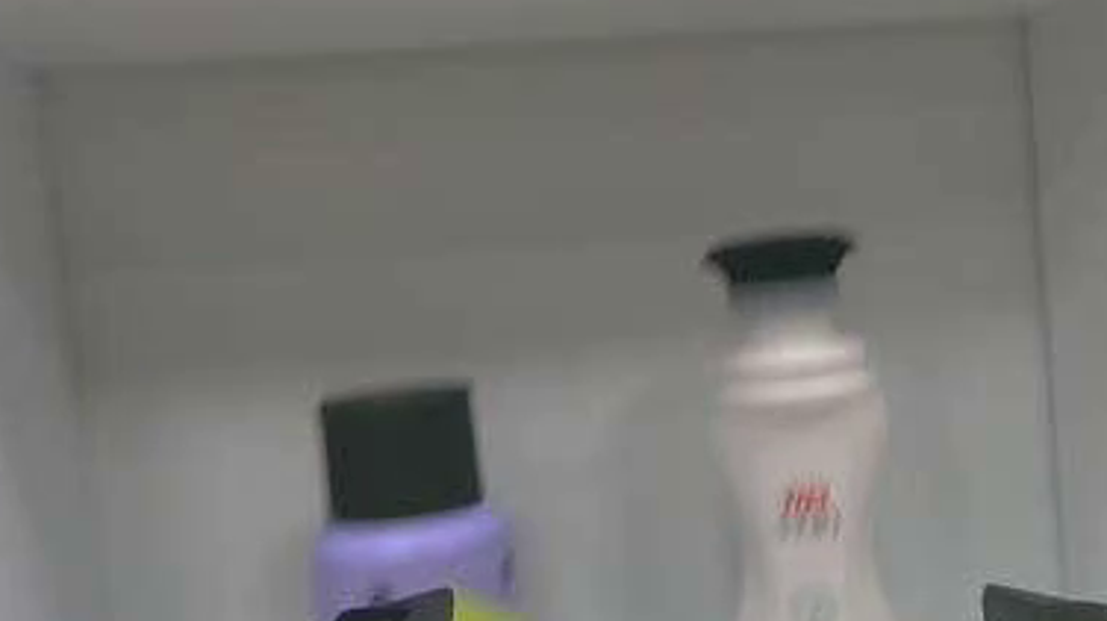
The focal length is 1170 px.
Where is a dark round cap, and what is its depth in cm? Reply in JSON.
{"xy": [398, 445], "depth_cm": 25.0}
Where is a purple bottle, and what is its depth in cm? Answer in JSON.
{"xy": [410, 522], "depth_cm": 24.9}
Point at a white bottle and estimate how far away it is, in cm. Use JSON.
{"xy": [805, 410], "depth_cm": 26.8}
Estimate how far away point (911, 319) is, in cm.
33.5
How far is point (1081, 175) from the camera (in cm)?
31.2
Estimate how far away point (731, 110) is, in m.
0.324
